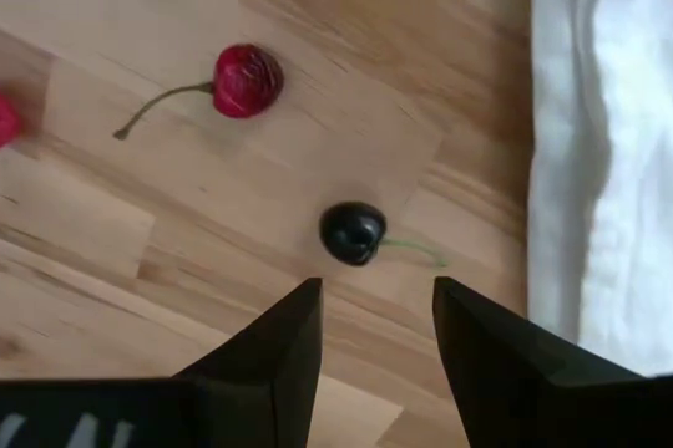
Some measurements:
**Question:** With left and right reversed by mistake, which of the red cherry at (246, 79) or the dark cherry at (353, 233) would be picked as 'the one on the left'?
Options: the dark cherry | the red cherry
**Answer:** the dark cherry

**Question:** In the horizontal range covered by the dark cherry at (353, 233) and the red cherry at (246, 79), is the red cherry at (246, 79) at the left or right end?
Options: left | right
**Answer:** left

